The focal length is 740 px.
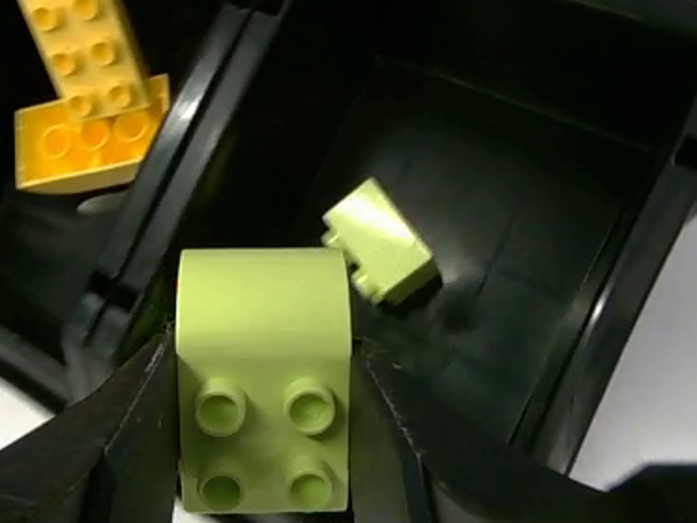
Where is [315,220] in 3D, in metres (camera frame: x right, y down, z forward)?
(-0.012, -0.015, 0.263)

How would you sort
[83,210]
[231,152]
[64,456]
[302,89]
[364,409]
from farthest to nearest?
[83,210] > [302,89] > [231,152] > [364,409] > [64,456]

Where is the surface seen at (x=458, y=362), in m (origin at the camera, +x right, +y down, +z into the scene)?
(0.035, 0.033, 0.248)

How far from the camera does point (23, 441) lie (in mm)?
90

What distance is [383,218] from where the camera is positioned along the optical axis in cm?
22.7

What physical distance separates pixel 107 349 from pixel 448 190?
12.8cm

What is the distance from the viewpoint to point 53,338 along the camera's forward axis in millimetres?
252

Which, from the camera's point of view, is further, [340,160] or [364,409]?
[340,160]

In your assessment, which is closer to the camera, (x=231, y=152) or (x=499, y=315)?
(x=231, y=152)

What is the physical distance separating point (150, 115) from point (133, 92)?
1.1 cm

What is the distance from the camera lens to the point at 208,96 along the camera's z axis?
7.76 inches

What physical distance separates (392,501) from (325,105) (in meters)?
0.175

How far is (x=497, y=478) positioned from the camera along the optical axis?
0.262 feet

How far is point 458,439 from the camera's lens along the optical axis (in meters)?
0.094

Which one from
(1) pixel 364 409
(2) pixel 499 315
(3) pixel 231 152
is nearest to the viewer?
(1) pixel 364 409

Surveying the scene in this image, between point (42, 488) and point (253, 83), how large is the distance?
142 millimetres

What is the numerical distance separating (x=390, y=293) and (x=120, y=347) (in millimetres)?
84

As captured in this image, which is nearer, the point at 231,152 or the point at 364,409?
the point at 364,409

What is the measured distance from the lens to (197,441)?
0.136 m

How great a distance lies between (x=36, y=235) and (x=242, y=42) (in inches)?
5.59

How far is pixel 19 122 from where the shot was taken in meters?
0.269

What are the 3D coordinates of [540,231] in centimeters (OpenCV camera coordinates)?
(6.2, -1.0, 25.0)

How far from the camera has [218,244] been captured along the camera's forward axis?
0.217 m
